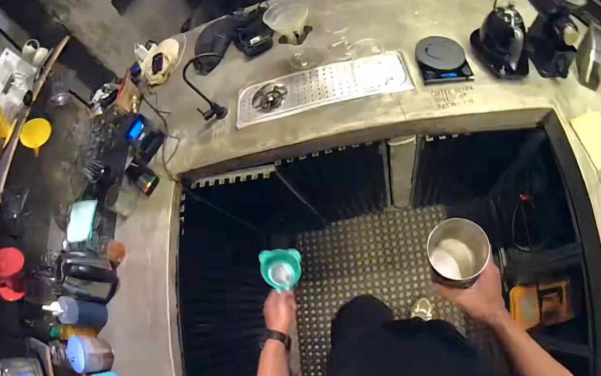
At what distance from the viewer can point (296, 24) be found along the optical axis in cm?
72.8

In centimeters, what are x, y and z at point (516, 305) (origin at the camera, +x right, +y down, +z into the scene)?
(89.3, 48.8, 92.4)

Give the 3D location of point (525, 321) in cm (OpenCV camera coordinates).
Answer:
(90.3, 54.0, 85.7)

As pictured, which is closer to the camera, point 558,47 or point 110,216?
point 558,47

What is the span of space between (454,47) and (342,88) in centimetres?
35.4

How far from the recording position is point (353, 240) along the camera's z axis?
4.959 ft

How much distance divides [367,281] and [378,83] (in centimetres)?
98.2

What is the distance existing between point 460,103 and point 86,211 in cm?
123.4

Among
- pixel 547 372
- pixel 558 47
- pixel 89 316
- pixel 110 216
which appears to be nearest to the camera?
pixel 547 372

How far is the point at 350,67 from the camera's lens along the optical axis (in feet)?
2.65

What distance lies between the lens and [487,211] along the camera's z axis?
127.6 centimetres

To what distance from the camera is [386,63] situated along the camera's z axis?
783mm

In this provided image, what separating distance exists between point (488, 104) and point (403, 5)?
0.50 metres

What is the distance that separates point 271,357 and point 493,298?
41.3 cm

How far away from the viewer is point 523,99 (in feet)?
2.02

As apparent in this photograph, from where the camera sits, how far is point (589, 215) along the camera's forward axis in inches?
18.89

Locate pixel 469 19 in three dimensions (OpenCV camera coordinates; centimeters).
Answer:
(55.5, -60.1, 78.1)

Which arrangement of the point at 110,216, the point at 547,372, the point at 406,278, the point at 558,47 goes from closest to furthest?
1. the point at 547,372
2. the point at 558,47
3. the point at 110,216
4. the point at 406,278

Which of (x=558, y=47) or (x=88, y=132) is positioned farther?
(x=88, y=132)

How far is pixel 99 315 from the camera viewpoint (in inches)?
30.49

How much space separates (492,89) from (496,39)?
153mm

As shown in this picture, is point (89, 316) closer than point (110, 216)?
Yes

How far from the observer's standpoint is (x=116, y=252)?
0.82 m
